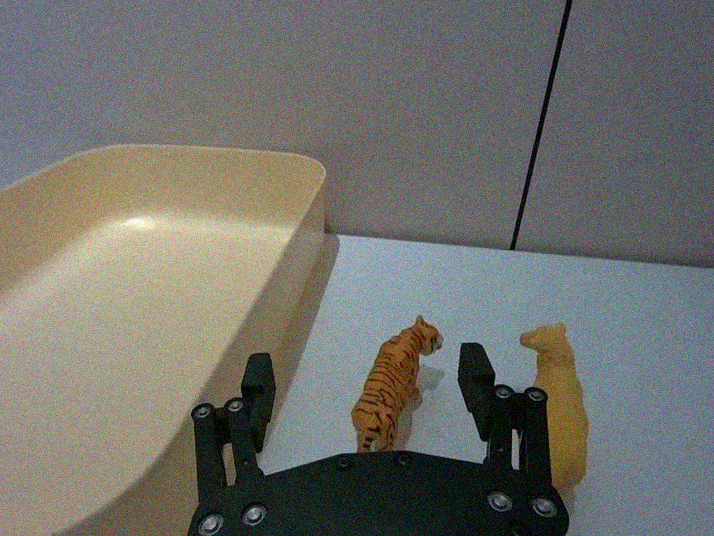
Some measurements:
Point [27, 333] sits 33.8 cm from the camera.
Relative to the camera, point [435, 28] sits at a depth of 35.1 cm.
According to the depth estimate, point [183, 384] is 30.0 cm from the camera.
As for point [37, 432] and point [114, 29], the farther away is point [114, 29].
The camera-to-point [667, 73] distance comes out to 34.7 cm.
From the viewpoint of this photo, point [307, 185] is 41.9 cm away.
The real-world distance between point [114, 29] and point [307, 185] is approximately 21.6 cm.
